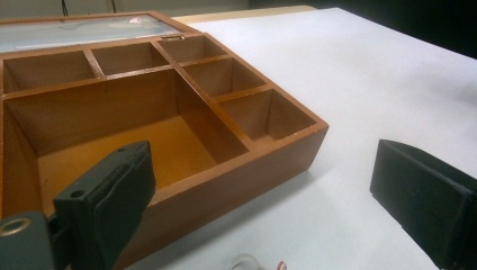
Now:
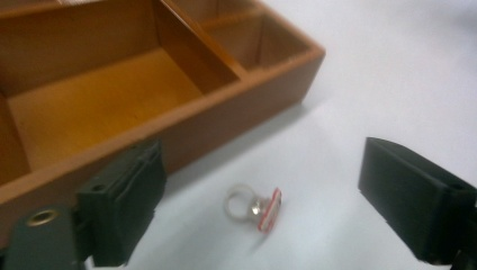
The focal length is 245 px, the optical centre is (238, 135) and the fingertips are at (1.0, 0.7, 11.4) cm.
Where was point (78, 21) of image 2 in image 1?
[110, 93]
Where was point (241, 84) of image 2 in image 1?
[249, 155]
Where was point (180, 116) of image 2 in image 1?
[191, 183]
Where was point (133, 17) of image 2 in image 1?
[157, 90]
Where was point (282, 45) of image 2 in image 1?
[289, 117]
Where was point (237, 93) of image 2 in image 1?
[246, 163]
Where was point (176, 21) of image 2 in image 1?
[194, 95]
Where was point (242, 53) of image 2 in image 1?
[252, 123]
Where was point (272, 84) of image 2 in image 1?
[279, 154]
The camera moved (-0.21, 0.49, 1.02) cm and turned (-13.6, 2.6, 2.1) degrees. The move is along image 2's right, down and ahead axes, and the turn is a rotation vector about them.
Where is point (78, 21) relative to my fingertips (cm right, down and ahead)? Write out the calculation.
Match in image 1: (110, 93)
Lens distortion: small, but the point shifts too little to triangulate reliably
Estimated depth ~ 17.2 cm
Right of the camera ~ -11.4 cm
Down from the camera ~ -8.1 cm
Offset = (right, down, depth) - fingertips = (-11.4, -8.1, 17.2) - (1.0, 0.7, 11.4) = (-12.4, -8.8, 5.8) cm
Between the fingers? no
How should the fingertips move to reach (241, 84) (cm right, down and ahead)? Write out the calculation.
Match in image 1: (249, 155)
Lens distortion: small
Without the rotation = (249, 155) rotated by (13.6, -2.6, -2.1) degrees = (238, 96)
Shift in y = 96 - 84 = 12 px
Pixels from centre = 96 - 135 = -39 px
Depth = (focal length * move down - pixels from centre * move ahead) / shift = (245 * 0.49 - (-39) * 1.02) / 12 = (120.05 - (-39.78)) / 12 = 159.83 / 12 = 13.3 cm
Right of the camera = (x - centre x) * depth / focal length = (241 - 238) * 13.3 / 245 = 0.2 cm
Down from the camera = (y - centre y) * depth / focal length = (84 - 135) * 13.3 / 245 = -2.8 cm
Offset = (right, down, depth) - fingertips = (0.2, -2.8, 13.3) - (1.0, 0.7, 11.4) = (-0.8, -3.5, 1.9) cm
Between the fingers? no
